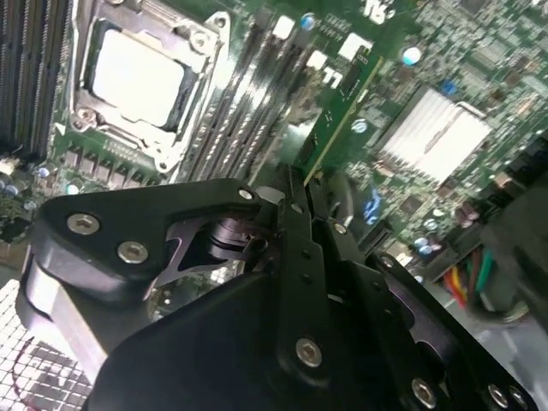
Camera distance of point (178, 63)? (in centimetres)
around 17.8 centimetres
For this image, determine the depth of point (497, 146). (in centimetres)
around 19.7 centimetres
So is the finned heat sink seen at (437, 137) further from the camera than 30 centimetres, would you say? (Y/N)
N
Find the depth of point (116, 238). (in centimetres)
around 7.5 centimetres
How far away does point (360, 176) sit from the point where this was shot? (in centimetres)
around 21.4 centimetres
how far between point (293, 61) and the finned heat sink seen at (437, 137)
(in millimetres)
around 88 millimetres
